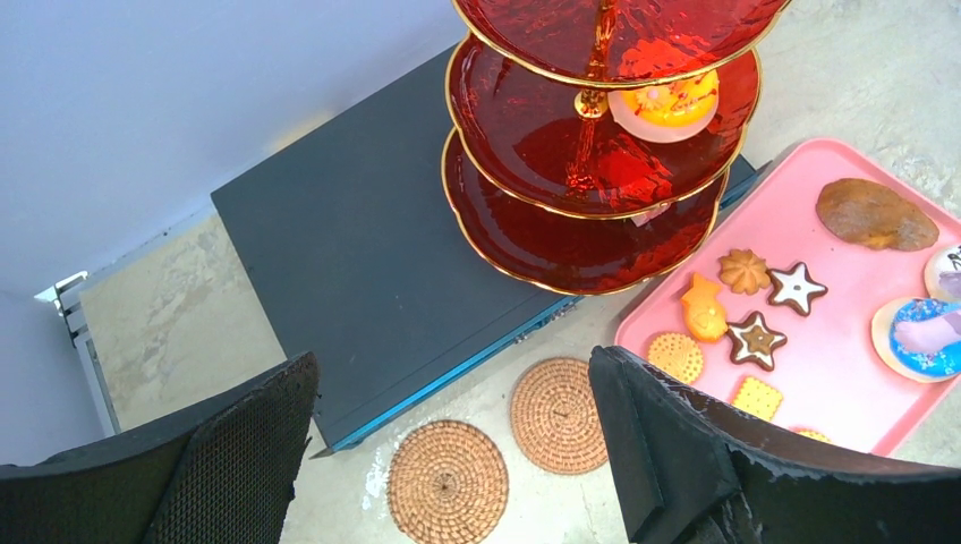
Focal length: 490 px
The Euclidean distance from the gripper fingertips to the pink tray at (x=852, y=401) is 41 centimetres.
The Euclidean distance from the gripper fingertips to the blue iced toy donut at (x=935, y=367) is 43 centimetres.
